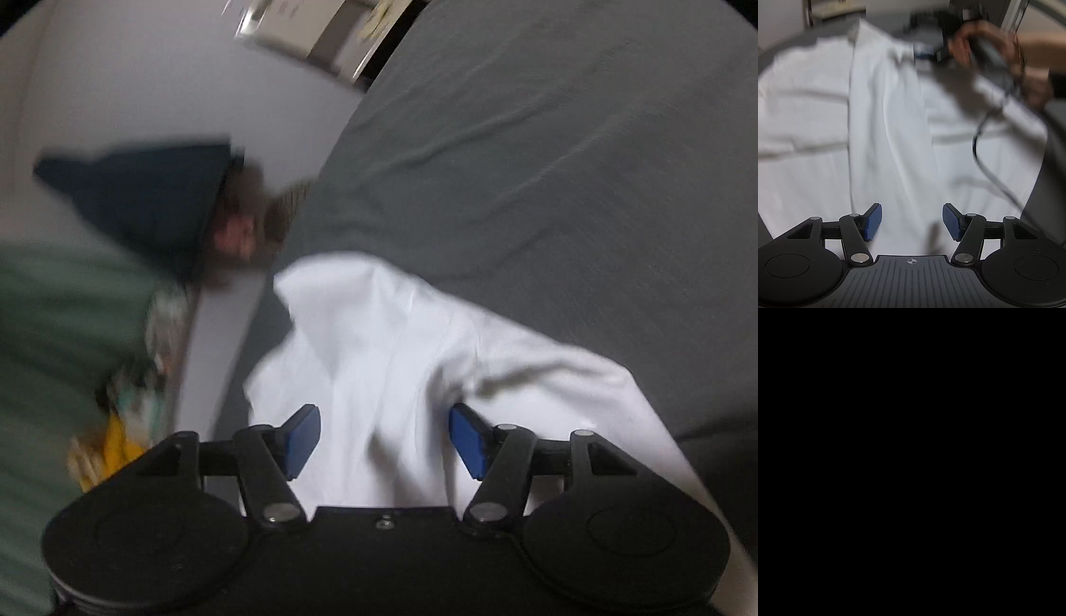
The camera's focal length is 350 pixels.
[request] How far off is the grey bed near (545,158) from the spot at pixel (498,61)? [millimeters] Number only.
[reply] 127
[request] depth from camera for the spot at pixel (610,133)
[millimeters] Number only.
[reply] 121
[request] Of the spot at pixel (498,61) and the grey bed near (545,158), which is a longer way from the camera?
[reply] spot at pixel (498,61)
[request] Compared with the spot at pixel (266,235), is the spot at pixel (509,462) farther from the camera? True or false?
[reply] false
